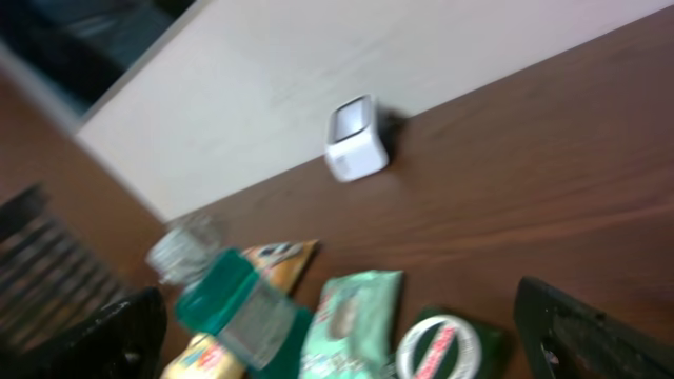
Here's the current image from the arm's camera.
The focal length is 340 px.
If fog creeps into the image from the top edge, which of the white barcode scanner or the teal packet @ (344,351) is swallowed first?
the white barcode scanner
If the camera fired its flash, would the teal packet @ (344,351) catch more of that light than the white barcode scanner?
yes
